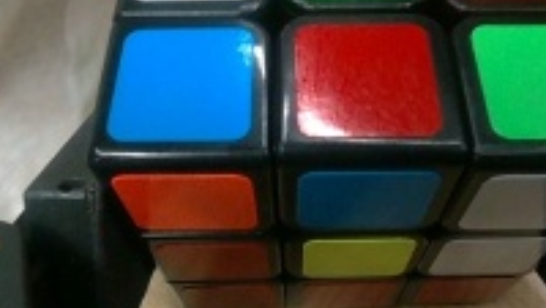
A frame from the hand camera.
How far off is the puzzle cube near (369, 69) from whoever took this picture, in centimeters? Maybe 5.5 cm.
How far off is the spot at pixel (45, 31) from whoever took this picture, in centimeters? Maybe 11.8 cm.
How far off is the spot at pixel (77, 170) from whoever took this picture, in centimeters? Maybe 6.2 cm.
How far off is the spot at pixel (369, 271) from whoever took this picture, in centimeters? Maybe 7.7 cm.
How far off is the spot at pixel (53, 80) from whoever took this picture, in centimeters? Maybe 12.1 cm.
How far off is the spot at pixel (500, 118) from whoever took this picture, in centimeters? Maybe 5.3 cm.
